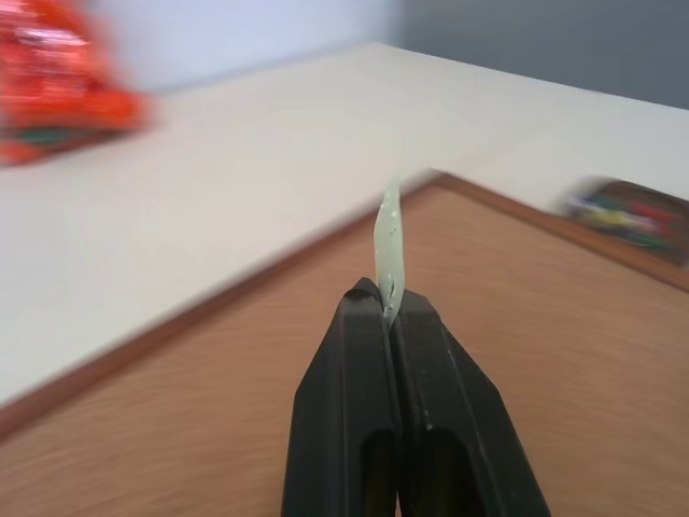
What's the distance from my viewpoint to the dark tray at (634, 204)? Answer in a sentence.
The dark tray at (634, 204) sits about 321 mm away.

farther from camera: the surface at (459, 365) or the surface at (594, 219)? Answer in a sentence.
The surface at (594, 219) is deeper.

does the surface at (432, 215) sit further than 660 mm away from the lens
Yes or no?
no

Compared with the surface at (640, 214), is the surface at (58, 66) closer to the camera? Yes or no?
no

At what distance from the camera does the surface at (413, 339) appear? Answer in a sentence.
The surface at (413, 339) sits about 71 mm away.

Give the depth of the surface at (395, 310) relative to the camera. Tell me briefly.
About 79 mm.

How far is it from the dark tray at (634, 204) over to the surface at (640, 214)? Answer in a sentence.
I get 16 mm.

